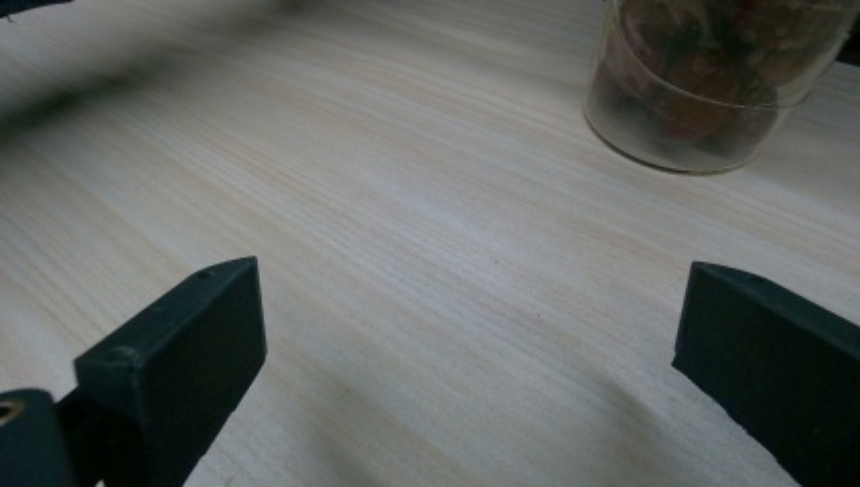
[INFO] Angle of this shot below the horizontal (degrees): 54 degrees
